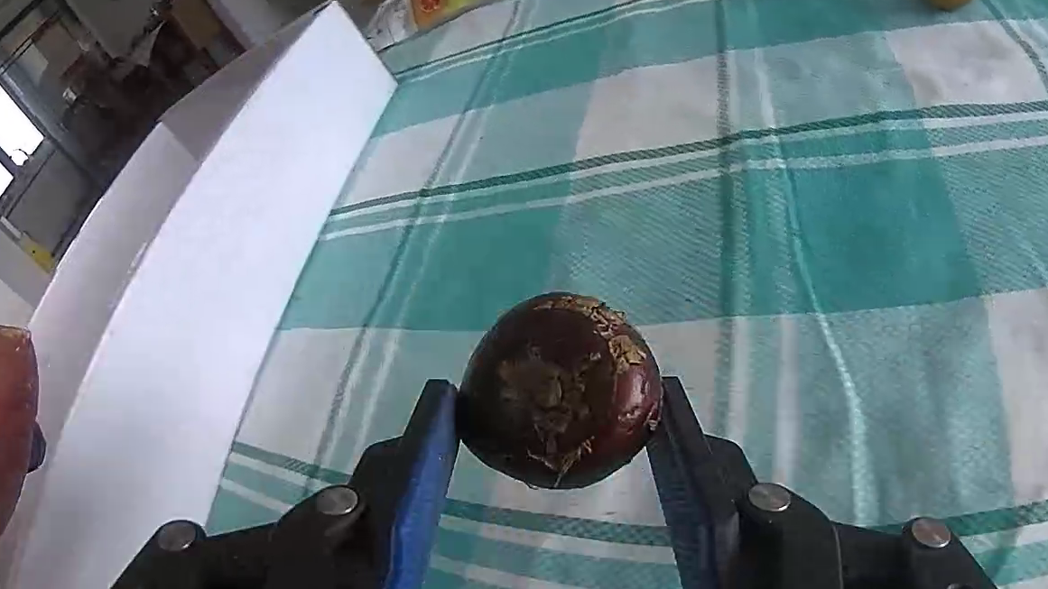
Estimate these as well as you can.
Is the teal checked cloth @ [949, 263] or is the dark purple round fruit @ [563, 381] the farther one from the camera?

the teal checked cloth

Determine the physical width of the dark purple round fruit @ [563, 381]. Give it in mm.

39 millimetres

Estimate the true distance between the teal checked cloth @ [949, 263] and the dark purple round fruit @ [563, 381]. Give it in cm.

15.5 centimetres

